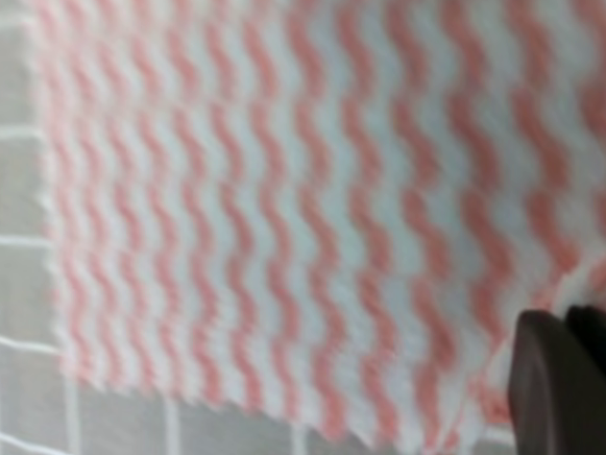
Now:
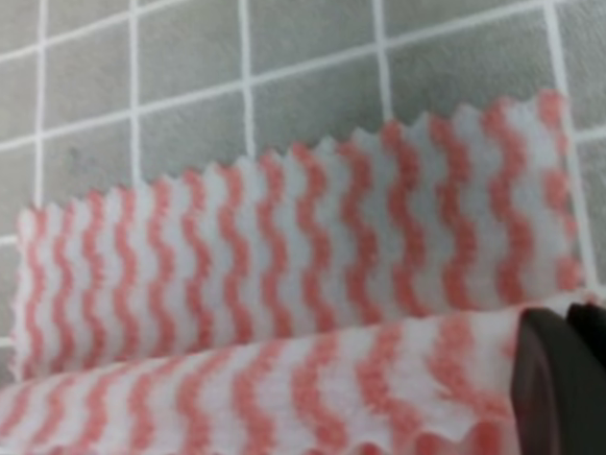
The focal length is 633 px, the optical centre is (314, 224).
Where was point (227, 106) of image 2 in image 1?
out of view
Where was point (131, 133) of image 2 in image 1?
out of view
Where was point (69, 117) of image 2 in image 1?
out of view
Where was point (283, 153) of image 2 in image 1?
out of view
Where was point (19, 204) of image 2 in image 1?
out of view
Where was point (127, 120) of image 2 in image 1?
out of view
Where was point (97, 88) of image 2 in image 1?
out of view
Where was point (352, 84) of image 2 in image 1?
out of view
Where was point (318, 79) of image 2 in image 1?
out of view
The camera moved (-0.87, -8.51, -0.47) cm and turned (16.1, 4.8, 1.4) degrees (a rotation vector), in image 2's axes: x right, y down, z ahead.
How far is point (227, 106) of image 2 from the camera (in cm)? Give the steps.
Same point in image 1: out of view, so can't triangulate
Estimated depth ≈ 21.3 cm
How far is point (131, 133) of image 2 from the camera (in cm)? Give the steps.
Same point in image 1: out of view, so can't triangulate
Estimated depth ≈ 22.9 cm
